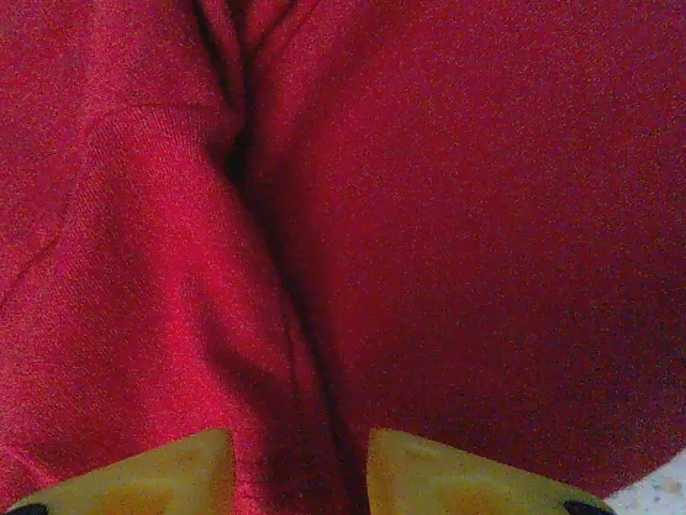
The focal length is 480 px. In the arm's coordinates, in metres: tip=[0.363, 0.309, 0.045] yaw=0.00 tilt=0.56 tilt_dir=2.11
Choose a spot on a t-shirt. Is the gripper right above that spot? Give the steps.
T-shirt: pixel (415, 220)
Where the gripper would land: (325, 425)
Gap right in the picture ≈ 0.021 m
Gap up in the picture ≈ 0.047 m
Picture right, in the arm's axes = (cos(yaw), sin(yaw)) = (cos(0.00), sin(0.00)) = (1.000, 0.000)
Picture up, in the arm's axes = (-sin(yaw), cos(yaw)) = (0.000, 1.000)
Move = gap right * picture right + gap up * picture up = 0.021 * (1.000, 0.000) + 0.047 * (0.000, 1.000) = (0.021, 0.047) m
Goal = tip + move = (0.363, 0.309) + (0.021, 0.047) = (0.384, 0.356) m
Length of the move = sqrt(0.021^2 + 0.047^2) = 0.051 m
Lined up (within 0.02 m)? 0.051 >= 0.02, so no
